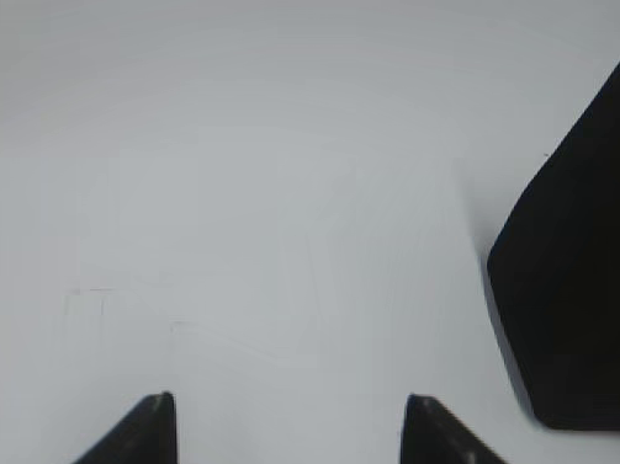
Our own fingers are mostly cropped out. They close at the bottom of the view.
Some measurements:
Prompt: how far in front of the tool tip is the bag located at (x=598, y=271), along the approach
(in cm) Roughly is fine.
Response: 16

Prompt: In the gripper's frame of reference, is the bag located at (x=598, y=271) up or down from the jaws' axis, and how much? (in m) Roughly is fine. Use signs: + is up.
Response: -0.02

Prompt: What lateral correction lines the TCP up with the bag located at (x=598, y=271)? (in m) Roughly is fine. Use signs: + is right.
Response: 0.14

